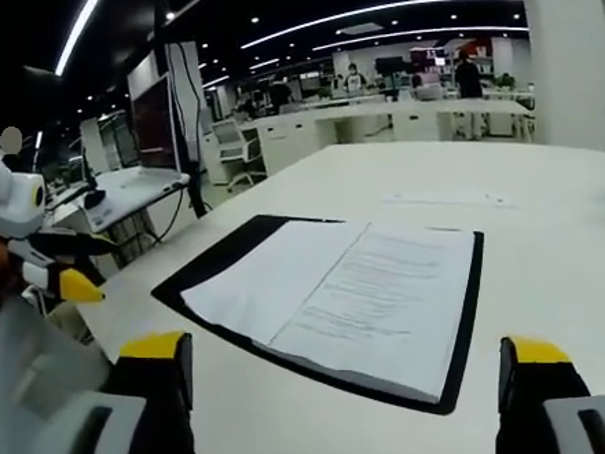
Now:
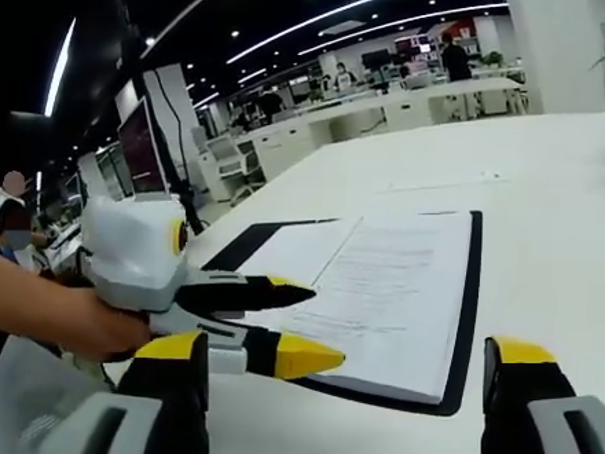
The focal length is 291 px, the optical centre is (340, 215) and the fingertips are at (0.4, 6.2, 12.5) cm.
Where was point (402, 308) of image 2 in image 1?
[406, 314]
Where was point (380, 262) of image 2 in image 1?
[386, 268]
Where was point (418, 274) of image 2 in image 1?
[423, 284]
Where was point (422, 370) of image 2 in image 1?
[423, 372]
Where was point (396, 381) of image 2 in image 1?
[400, 379]
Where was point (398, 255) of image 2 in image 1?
[404, 264]
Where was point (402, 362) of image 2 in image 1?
[405, 363]
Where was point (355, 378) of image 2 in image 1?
[362, 373]
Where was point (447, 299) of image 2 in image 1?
[448, 310]
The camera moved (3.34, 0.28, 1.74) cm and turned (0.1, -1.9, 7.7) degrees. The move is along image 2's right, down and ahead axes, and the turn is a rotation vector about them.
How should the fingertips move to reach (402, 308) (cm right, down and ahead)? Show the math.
Match in image 1: (406, 314)
Lens distortion: too large to triangulate
Estimated depth ~ 27.9 cm
Right of the camera ~ 6.2 cm
Down from the camera ~ 9.4 cm
Offset = (right, down, depth) - fingertips = (6.2, 9.4, 27.9) - (0.4, 6.2, 12.5) = (5.8, 3.2, 15.4) cm
Between the fingers? no
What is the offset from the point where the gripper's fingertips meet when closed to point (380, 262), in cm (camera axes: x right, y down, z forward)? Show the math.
Match in image 1: (386, 268)
Lens distortion: small
With the camera's turn undone = (386, 268) rotated by (-0.1, 1.9, -7.7) degrees = (403, 262)
Disparity in x = 403 - 380 = 23 px
Pixels from centre = 403 - 340 = 63 px
Depth = (focal length * move right - pixels from centre * move ahead) / disparity = (291 * 3.34 - 63 * 1.74) / 23 = (971.94 - 109.62) / 23 = 862.32 / 23 = 37.5 cm
Right of the camera = (x - centre x) * depth / focal length = (380 - 340) * 37.5 / 291 = 5.2 cm
Down from the camera = (y - centre y) * depth / focal length = (262 - 215) * 37.5 / 291 = 6.1 cm
Offset = (right, down, depth) - fingertips = (5.2, 6.1, 37.5) - (0.4, 6.2, 12.5) = (4.8, -0.1, 25.0) cm
Between the fingers? no
